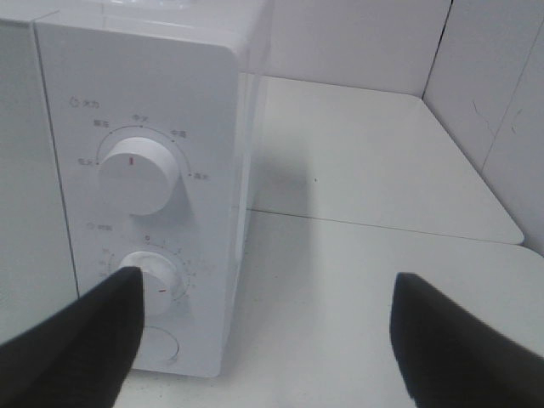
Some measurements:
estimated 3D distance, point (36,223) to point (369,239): 35.2 cm
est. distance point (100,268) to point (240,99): 13.2 cm
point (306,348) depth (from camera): 35.2 cm
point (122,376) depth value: 10.5 cm
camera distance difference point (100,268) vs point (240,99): 4.0 cm
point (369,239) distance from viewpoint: 49.2 cm
